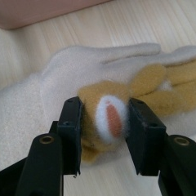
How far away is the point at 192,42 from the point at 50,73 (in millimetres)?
196

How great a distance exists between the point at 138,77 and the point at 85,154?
0.052m

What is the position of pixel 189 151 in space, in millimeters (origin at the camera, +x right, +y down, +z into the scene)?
(31, 18, 63)

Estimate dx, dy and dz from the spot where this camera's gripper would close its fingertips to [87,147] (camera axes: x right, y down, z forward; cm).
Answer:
(-0.6, 1.9, -2.0)

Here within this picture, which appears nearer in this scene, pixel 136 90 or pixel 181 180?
pixel 181 180

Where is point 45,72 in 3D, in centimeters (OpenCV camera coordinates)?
(-3.5, -1.7, 11.5)

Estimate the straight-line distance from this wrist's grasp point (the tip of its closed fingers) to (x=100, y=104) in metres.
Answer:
0.027

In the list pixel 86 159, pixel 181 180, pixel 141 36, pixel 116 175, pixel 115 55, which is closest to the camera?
pixel 181 180

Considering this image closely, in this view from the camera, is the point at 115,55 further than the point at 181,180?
Yes

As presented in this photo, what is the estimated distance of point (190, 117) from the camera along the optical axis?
0.111 meters

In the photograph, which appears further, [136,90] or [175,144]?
[136,90]

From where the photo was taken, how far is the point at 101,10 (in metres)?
0.223

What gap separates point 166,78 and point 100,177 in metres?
0.131

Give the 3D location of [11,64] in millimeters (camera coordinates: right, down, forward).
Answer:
(-100, -39, 198)

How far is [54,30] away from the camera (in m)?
0.211

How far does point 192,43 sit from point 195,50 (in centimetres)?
12.0

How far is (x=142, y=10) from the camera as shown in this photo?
9.06 inches

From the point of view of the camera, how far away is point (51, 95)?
103 mm

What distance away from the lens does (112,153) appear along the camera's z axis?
0.325ft

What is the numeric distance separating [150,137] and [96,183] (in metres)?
0.138

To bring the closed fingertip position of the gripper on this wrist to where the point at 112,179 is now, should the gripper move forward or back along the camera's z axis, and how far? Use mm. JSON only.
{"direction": "forward", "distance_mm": 75}

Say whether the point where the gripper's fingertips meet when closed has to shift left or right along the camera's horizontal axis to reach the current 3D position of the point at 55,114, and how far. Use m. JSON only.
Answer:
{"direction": "left", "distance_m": 0.025}

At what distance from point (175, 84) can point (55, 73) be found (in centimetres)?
7.3

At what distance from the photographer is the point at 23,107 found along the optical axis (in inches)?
4.20

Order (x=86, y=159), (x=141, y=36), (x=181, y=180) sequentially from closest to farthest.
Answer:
(x=181, y=180)
(x=86, y=159)
(x=141, y=36)

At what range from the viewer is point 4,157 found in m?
0.099

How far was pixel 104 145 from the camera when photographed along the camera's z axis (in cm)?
8.8
